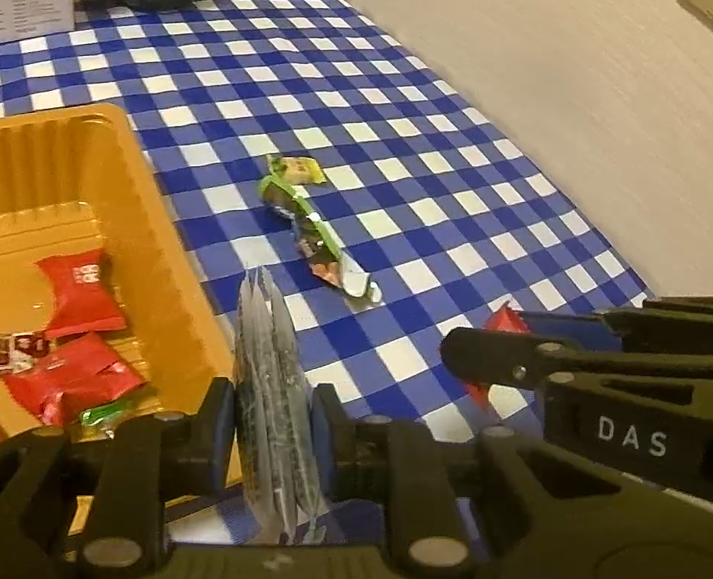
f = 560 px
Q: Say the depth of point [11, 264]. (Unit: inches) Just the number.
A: 12.4
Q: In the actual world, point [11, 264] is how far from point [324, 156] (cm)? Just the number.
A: 27.7
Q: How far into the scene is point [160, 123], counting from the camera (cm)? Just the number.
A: 44.4
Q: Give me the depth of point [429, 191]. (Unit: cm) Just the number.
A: 49.5
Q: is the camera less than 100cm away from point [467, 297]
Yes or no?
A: Yes
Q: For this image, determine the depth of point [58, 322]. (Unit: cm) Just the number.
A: 28.4
